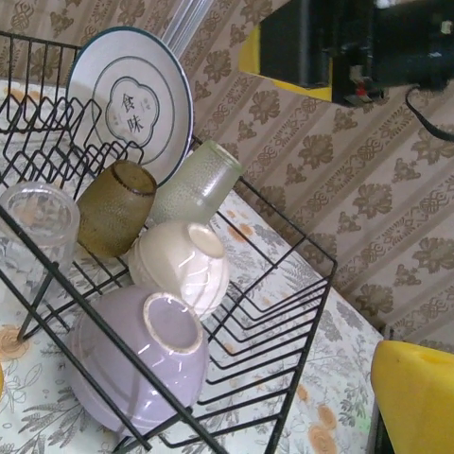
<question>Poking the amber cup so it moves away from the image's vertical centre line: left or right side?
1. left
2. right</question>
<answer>2</answer>
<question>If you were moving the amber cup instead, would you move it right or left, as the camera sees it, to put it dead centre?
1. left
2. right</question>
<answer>2</answer>
